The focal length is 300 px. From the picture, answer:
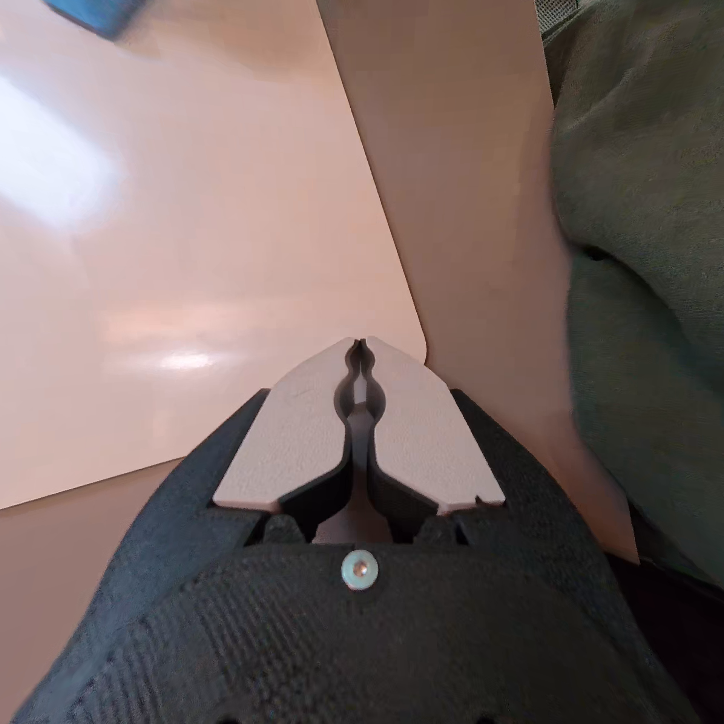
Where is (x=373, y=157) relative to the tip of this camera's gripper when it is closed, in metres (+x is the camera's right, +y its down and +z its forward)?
(0.007, -0.100, 0.017)

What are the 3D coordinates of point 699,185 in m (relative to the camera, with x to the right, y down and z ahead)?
(0.120, -0.063, 0.108)

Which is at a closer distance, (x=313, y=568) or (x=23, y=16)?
(x=313, y=568)

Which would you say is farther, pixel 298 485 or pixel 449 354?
pixel 449 354

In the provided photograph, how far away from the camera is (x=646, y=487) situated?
4.93 inches

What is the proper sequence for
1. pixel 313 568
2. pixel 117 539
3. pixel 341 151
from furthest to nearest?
pixel 341 151 > pixel 117 539 > pixel 313 568

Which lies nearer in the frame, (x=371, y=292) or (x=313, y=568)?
(x=313, y=568)

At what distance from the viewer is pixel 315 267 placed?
0.505 feet

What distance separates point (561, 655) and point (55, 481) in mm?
197

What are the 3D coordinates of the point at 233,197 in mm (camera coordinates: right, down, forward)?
(-67, -86, 159)

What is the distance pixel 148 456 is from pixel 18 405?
0.068m

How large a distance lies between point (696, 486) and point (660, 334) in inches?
2.23

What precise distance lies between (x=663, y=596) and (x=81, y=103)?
0.367m

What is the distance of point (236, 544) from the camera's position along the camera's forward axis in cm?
5.7

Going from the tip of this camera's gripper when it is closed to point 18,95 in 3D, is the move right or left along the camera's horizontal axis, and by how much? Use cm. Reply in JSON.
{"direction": "left", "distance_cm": 18.7}

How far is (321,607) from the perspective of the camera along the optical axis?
45 mm

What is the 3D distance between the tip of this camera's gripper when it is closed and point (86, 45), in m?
0.228

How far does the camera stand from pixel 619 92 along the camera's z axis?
0.445 feet

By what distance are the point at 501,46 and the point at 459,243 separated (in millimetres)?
119

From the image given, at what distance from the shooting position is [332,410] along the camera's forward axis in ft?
0.287

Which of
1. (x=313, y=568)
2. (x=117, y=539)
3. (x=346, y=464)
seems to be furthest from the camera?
(x=117, y=539)

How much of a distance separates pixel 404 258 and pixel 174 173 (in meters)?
0.129

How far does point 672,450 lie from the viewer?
115 mm

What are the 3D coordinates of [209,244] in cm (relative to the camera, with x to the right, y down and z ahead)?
(-7.8, -6.0, 15.5)

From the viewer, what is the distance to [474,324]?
0.151m

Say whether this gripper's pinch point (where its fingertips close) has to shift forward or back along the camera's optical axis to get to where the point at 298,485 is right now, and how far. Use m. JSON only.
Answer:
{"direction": "back", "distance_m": 0.077}

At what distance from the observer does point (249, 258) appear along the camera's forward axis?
15.5cm
